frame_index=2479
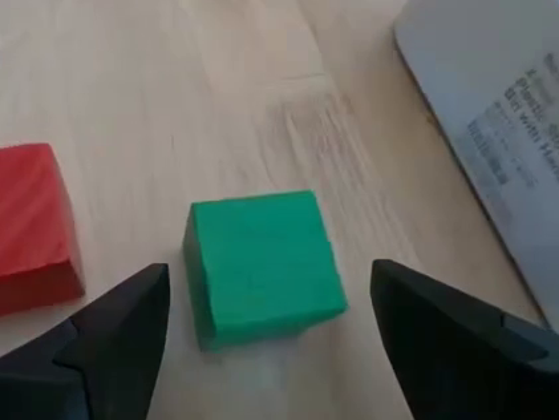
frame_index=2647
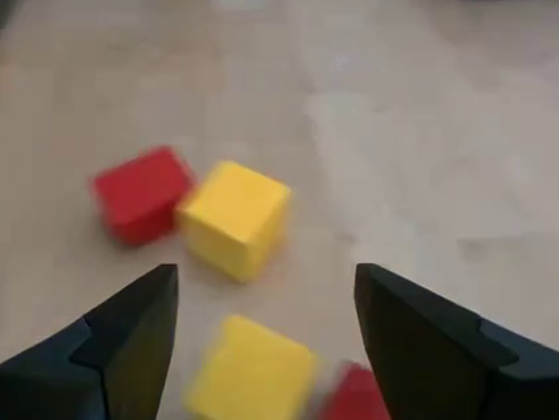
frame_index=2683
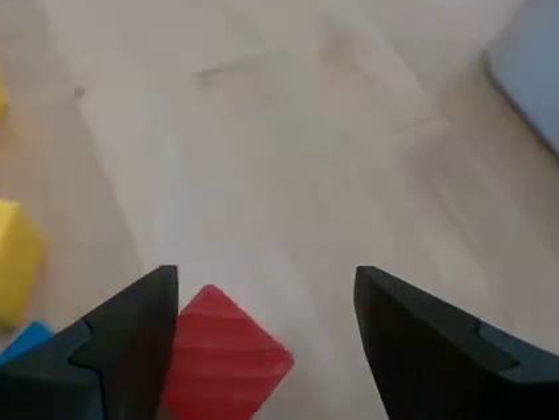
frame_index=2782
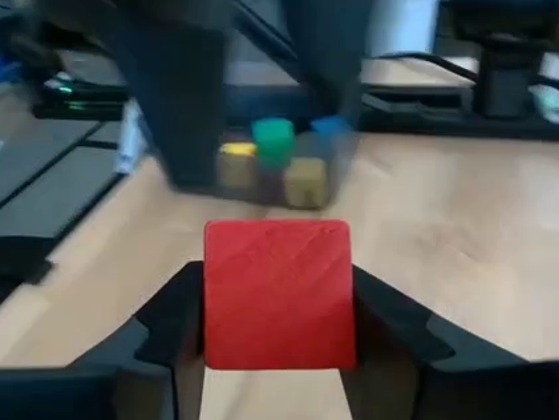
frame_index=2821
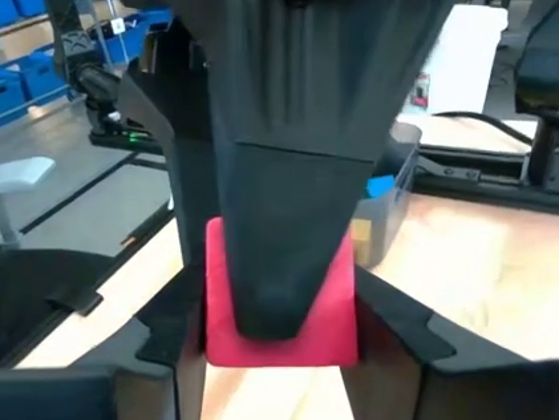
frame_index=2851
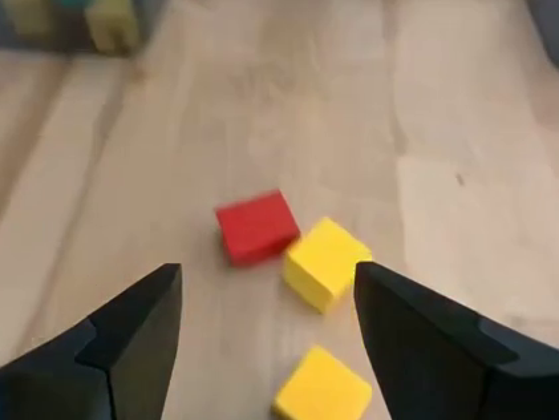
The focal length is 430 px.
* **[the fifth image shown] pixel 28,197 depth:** 2.288 m
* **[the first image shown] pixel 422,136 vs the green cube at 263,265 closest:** The green cube at 263,265
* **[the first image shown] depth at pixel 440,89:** 0.160 m
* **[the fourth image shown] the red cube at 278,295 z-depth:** 0.085 m
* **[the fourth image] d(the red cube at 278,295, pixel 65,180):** 2.339 m
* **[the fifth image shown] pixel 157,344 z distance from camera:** 0.063 m
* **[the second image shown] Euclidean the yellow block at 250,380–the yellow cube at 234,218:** 0.056 m
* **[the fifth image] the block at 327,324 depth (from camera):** 0.086 m
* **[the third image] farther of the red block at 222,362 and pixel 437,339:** The red block at 222,362
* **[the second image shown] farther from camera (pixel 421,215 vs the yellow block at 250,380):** Pixel 421,215
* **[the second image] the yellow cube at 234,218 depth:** 0.152 m
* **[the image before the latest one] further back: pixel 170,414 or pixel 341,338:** Pixel 341,338
